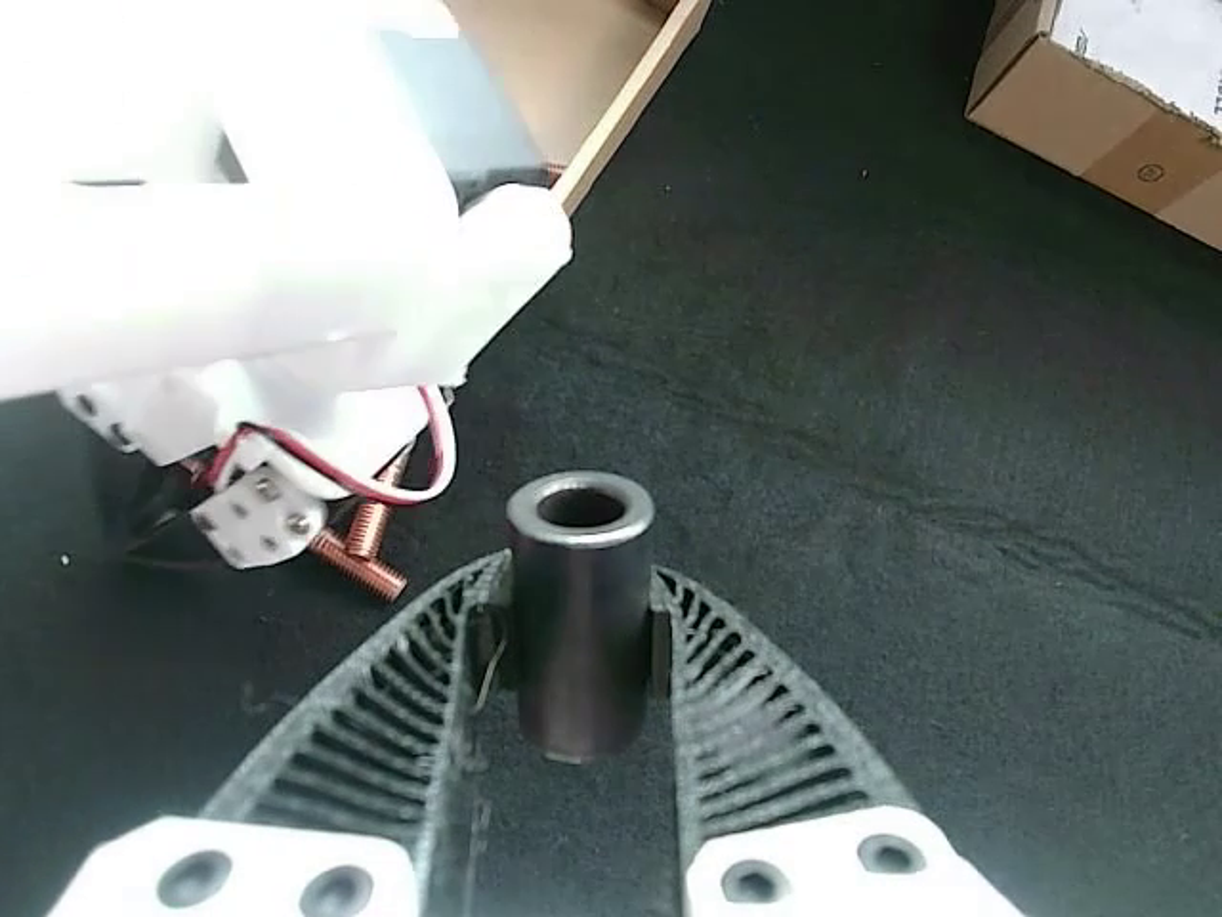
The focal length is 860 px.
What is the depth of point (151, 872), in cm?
7.3
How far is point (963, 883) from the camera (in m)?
0.07
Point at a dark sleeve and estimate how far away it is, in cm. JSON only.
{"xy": [577, 554], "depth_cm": 11.3}
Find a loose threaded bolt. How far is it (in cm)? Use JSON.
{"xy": [365, 549], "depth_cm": 28.4}
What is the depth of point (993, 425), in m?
0.37
